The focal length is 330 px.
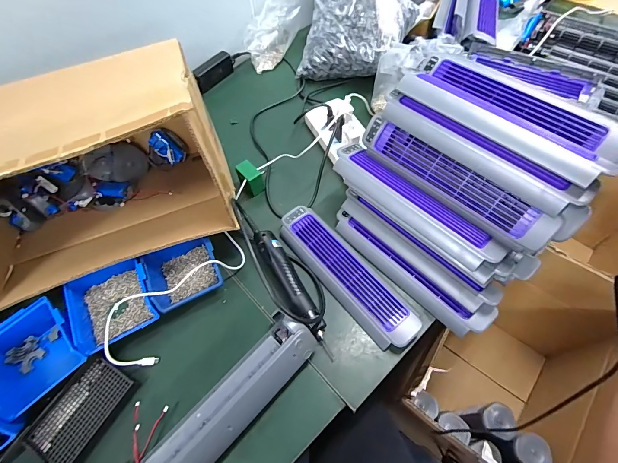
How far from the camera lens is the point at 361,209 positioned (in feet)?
1.94

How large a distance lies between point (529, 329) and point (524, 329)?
0.02m

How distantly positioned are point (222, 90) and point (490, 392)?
51.08 inches

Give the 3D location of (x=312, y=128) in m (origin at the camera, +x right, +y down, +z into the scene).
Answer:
(0.007, -0.238, 0.753)

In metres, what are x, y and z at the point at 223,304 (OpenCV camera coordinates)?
(-0.149, 0.128, 0.568)

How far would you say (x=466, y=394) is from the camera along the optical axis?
1.16 m

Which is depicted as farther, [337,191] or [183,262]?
[337,191]

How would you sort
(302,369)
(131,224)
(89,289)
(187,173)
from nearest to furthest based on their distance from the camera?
(302,369)
(89,289)
(131,224)
(187,173)

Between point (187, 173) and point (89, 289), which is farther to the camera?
point (187, 173)

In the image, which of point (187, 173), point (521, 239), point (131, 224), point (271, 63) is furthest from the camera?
point (271, 63)

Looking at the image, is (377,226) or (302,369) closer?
(302,369)

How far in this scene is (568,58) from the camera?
2.581 ft

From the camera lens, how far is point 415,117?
1.622 ft

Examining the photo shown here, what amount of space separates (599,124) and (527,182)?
12.5 centimetres

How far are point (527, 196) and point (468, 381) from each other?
0.99 meters

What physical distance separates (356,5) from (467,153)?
498 millimetres

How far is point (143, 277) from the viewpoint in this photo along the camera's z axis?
533 millimetres

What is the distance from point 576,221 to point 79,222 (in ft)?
2.70

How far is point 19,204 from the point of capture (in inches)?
23.37

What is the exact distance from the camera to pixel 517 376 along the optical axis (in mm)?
1124

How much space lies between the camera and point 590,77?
0.68m

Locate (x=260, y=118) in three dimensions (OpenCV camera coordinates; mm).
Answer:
(-120, -278, 802)

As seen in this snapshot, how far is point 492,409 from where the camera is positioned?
0.80 m
